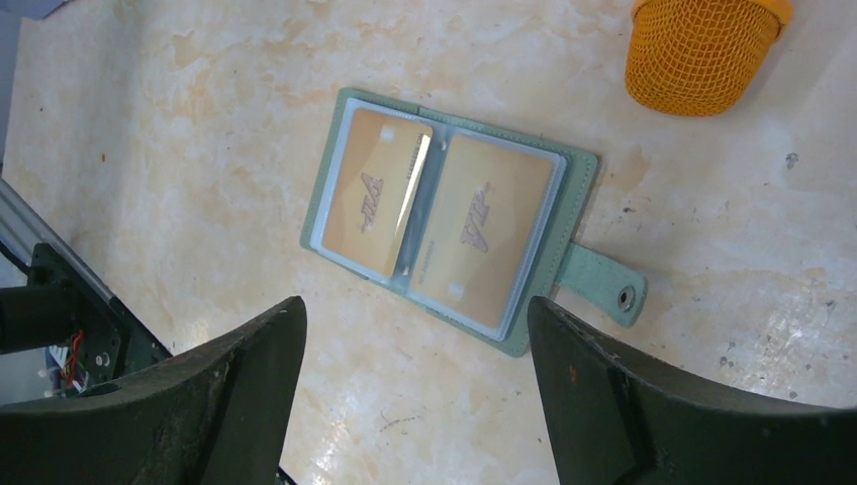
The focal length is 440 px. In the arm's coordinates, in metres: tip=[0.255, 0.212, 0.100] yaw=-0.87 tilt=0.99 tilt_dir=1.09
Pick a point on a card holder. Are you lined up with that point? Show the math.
Card holder: pixel (581, 268)
Where the gripper would land, going straight down: (496, 289)
Gap right in the picture ≈ 0.040 m
Gap up in the picture ≈ 0.011 m
Picture right, in the arm's axes = (cos(yaw), sin(yaw)) = (cos(-0.87), sin(-0.87)) = (0.645, -0.764)
Picture up, in the arm's axes = (-sin(yaw), cos(yaw)) = (0.764, 0.645)
Move = gap right × picture right + gap up × picture up = 0.040 × (0.645, -0.764) + 0.011 × (0.764, 0.645) = (0.034, -0.023) m
Target = tip + move = (0.255, 0.212) + (0.034, -0.023) = (0.289, 0.189) m
Distance to move = √(0.034² + (-0.023)²) = 0.041 m
Lined up (within 0.02 m)? 0.041 ≥ 0.02, so no
